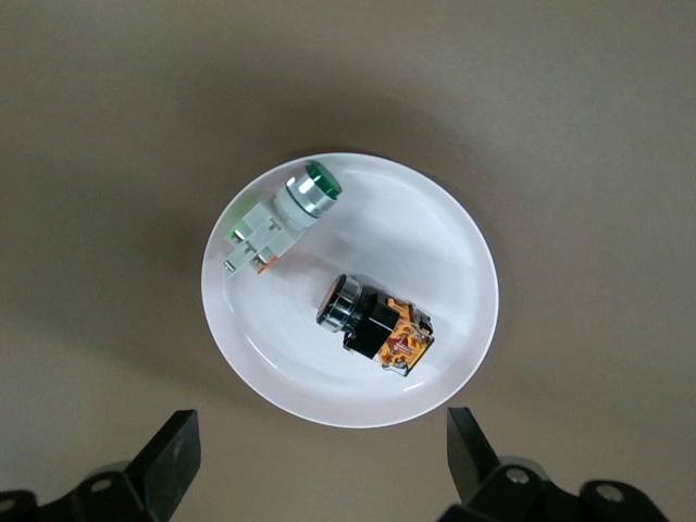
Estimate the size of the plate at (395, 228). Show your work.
Physical size ≈ 18.3 cm
Edge pixels: (202, 290), (497, 290)
Apparent size = 497 - 202 = 295 px
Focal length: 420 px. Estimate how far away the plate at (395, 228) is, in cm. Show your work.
Depth = focal length * physical size / apparent size = 420 * 18.3 / 295 = 26.1 cm
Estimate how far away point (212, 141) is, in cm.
25.6
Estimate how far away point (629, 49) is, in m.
0.211
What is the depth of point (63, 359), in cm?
32.7
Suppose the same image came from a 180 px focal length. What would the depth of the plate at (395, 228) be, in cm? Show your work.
Depth = focal length * physical size / apparent size = 180 * 18.3 / 295 = 11.2 cm
